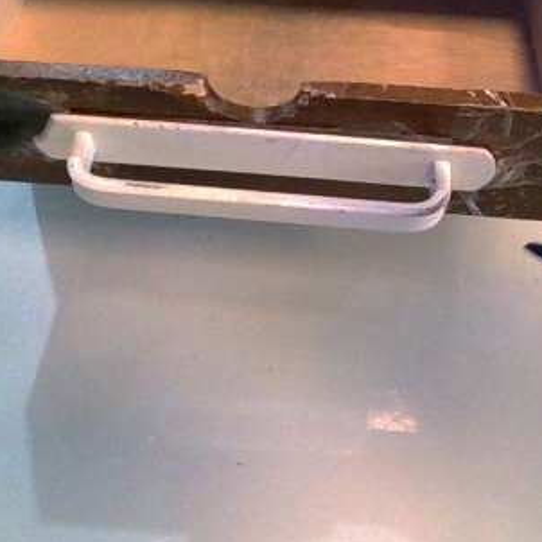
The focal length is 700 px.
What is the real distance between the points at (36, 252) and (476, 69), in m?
0.319
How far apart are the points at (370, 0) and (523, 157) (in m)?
0.160
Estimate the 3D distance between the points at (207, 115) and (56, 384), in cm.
21.9
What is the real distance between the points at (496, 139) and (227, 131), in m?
0.120
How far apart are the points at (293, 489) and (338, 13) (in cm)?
27.6
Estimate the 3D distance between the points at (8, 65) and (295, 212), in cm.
14.1
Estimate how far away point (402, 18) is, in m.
0.432
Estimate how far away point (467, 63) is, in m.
0.409
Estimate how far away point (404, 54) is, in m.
0.411
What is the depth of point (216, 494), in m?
0.354
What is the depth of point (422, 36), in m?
0.426
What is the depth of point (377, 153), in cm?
31.4
